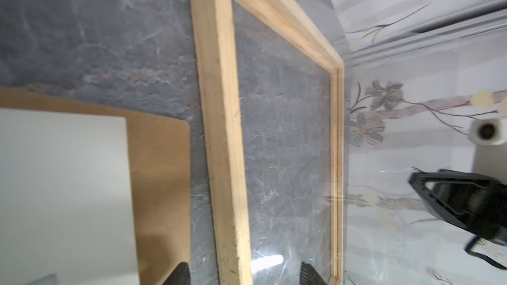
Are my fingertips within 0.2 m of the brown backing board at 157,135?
Yes.
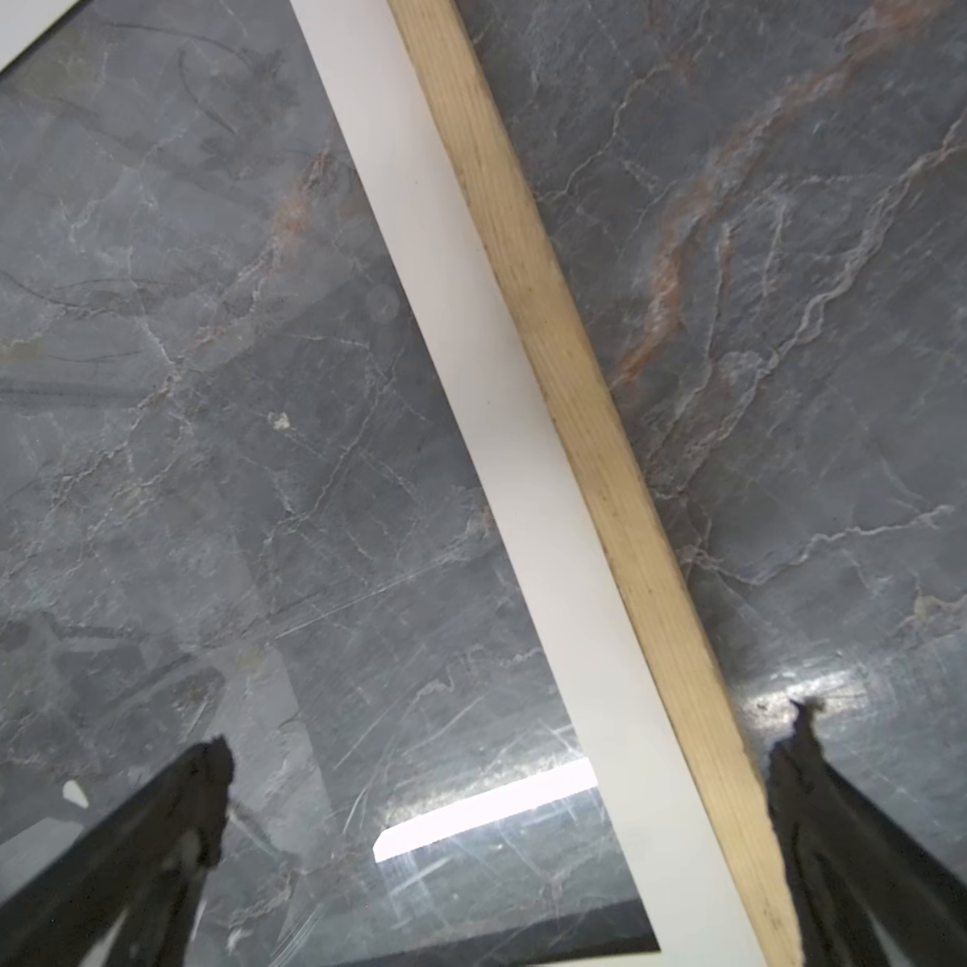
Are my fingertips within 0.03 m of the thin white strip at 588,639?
No.
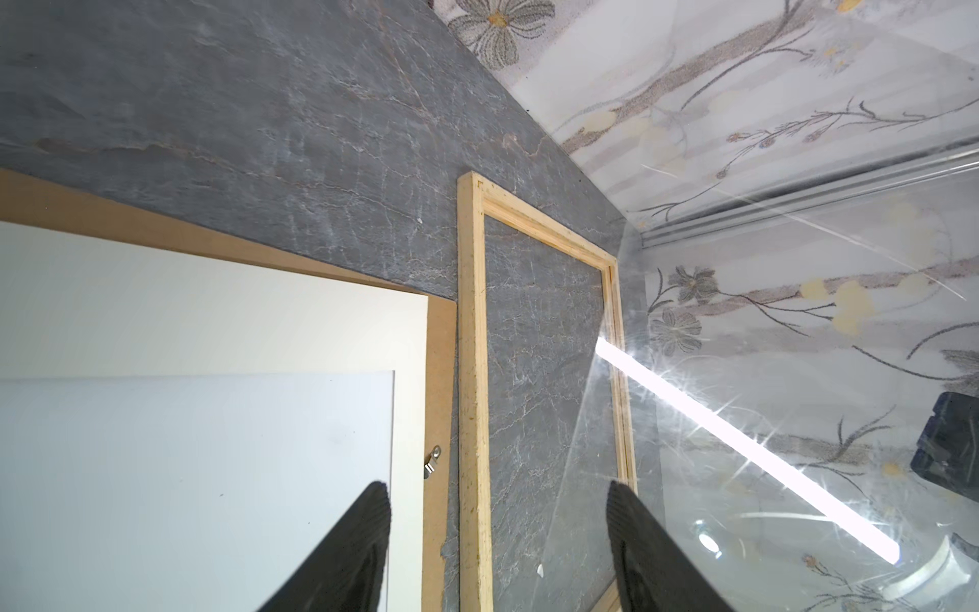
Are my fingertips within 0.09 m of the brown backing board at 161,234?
No.
